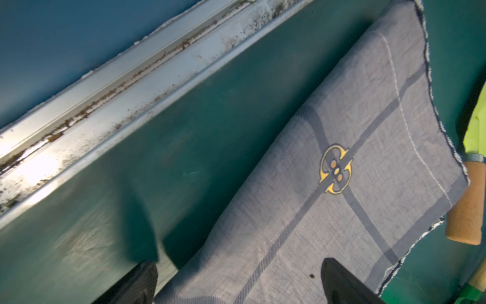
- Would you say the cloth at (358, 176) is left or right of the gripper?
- Right.
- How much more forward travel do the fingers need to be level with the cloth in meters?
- 0.051m.
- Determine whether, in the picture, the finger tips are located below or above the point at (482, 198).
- Below.
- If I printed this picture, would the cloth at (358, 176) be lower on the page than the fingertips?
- No.
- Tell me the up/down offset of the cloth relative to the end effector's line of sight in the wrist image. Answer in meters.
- Up by 0.013m.
